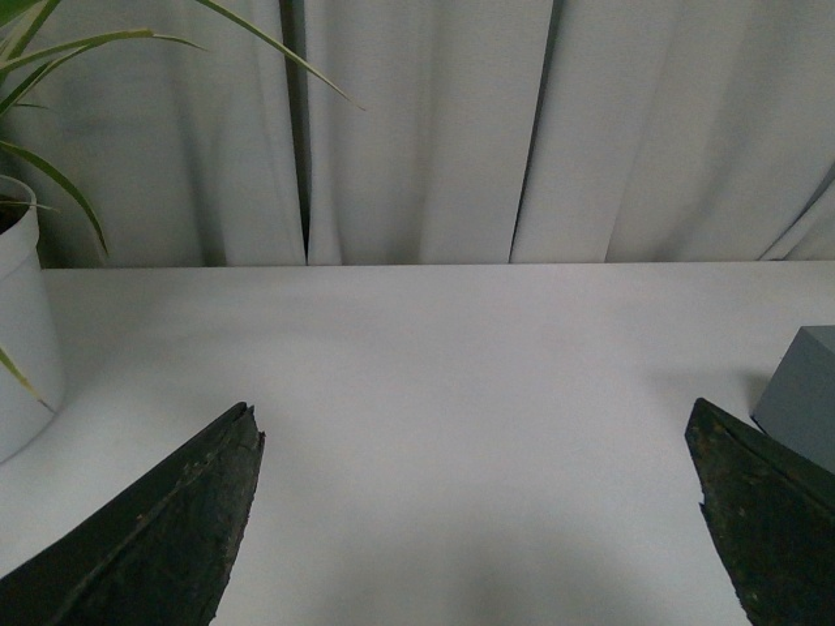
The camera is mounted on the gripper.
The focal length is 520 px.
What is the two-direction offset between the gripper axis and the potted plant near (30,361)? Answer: To center the potted plant near (30,361) on the tool axis, the gripper moves 242 mm to the left and 109 mm down.
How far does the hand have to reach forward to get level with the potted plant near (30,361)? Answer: Counting only the direction the gripper points, the potted plant near (30,361) is ahead of the jaw tips by 177 mm.
